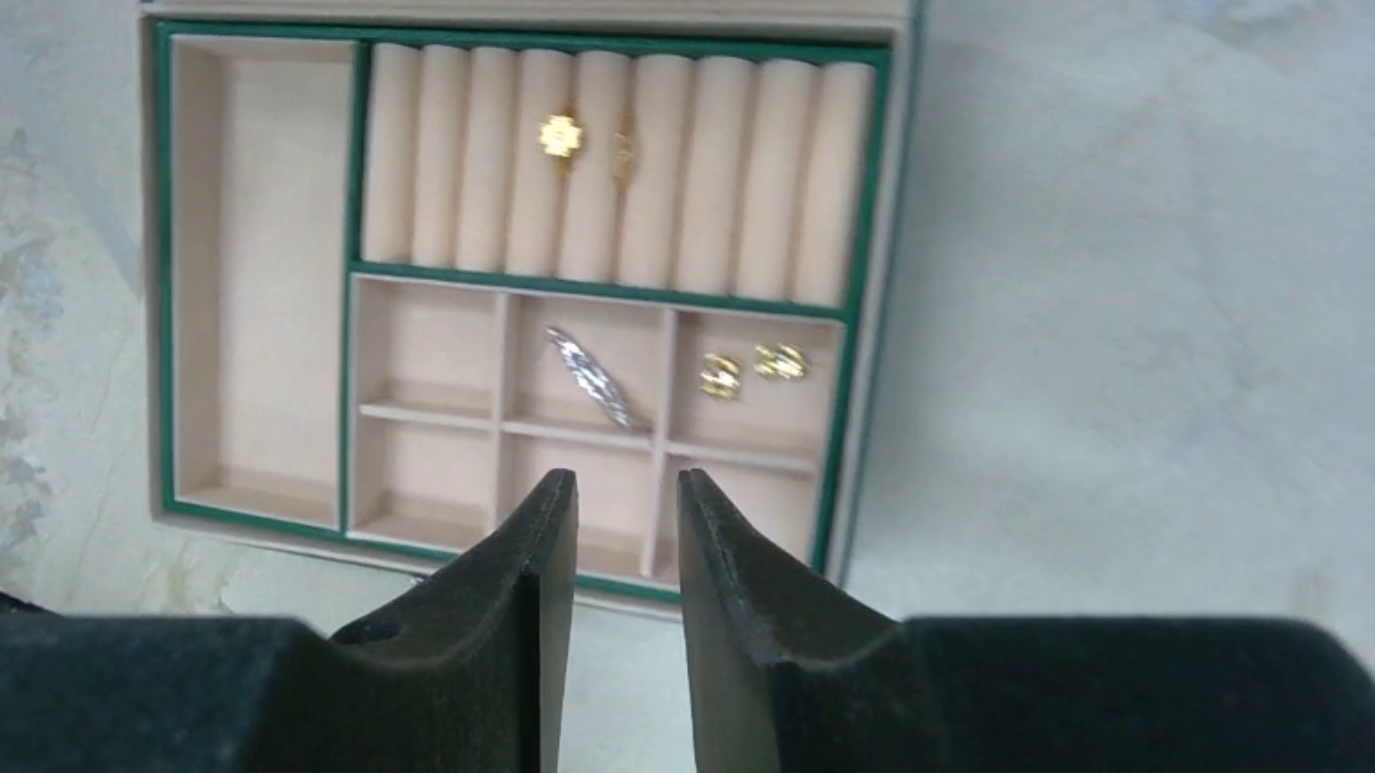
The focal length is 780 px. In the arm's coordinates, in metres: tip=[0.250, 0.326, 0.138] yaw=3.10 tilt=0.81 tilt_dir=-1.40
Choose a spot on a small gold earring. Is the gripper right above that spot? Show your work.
Small gold earring: pixel (722, 367)
Where the gripper would land: (689, 428)
Offset right in the picture: about 0.010 m
Offset up in the picture: about 0.018 m
Picture right, in the arm's axes = (cos(yaw), sin(yaw)) = (cos(3.10), sin(3.10)) = (-0.999, 0.042)
Picture up, in the arm's axes = (-sin(yaw), cos(yaw)) = (-0.042, -0.999)
Move = offset right * picture right + offset up * picture up = 0.010 * (-0.999, 0.042) + 0.018 * (-0.042, -0.999) = (-0.011, -0.018) m
Goal = tip + move = (0.250, 0.326) + (-0.011, -0.018) = (0.239, 0.308) m
Length of the move = sqrt((-0.011)^2 + (-0.018)^2) = 0.021 m
Lined up (within 0.02 m)? 0.021 >= 0.02, so no
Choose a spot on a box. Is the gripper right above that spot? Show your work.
Box: pixel (506, 166)
Where the gripper would land: (689, 428)
Offset right in the picture: about -0.050 m
Offset up in the picture: about 0.075 m
Picture right, in the arm's axes = (cos(yaw), sin(yaw)) = (cos(3.10), sin(3.10)) = (-0.999, 0.042)
Picture up, in the arm's axes = (-sin(yaw), cos(yaw)) = (-0.042, -0.999)
Move = offset right * picture right + offset up * picture up = -0.050 * (-0.999, 0.042) + 0.075 * (-0.042, -0.999) = (0.047, -0.077) m
Goal = tip + move = (0.250, 0.326) + (0.047, -0.077) = (0.297, 0.249) m
Length of the move = sqrt(0.047^2 + (-0.077)^2) = 0.090 m
Lined up (within 0.02 m)? 0.090 >= 0.02, so no
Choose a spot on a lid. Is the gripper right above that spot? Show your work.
Lid: pixel (878, 6)
Where the gripper would land: (689, 428)
Offset right in the picture: about 0.050 m
Offset up in the picture: about 0.109 m
Picture right, in the arm's axes = (cos(yaw), sin(yaw)) = (cos(3.10), sin(3.10)) = (-0.999, 0.042)
Picture up, in the arm's axes = (-sin(yaw), cos(yaw)) = (-0.042, -0.999)
Move = offset right * picture right + offset up * picture up = 0.050 * (-0.999, 0.042) + 0.109 * (-0.042, -0.999) = (-0.055, -0.107) m
Goal = tip + move = (0.250, 0.326) + (-0.055, -0.107) = (0.195, 0.219) m
Length of the move = sqrt((-0.055)^2 + (-0.107)^2) = 0.120 m
Lined up (within 0.02 m)? 0.120 >= 0.02, so no
